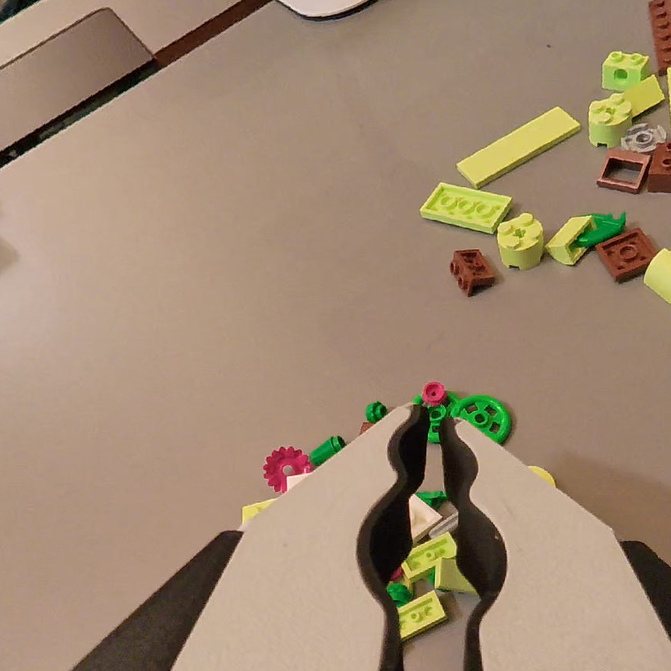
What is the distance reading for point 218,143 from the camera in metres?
0.349

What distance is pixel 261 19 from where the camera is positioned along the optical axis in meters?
0.415

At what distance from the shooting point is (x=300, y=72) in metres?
0.365

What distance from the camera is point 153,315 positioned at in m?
0.284

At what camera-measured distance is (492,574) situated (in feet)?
0.305

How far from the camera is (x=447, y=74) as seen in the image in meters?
0.319

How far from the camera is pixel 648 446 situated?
6.51 inches

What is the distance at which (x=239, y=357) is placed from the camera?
250 millimetres

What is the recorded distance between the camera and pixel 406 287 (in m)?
0.242

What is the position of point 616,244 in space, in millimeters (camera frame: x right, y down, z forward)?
(98, -29, 214)
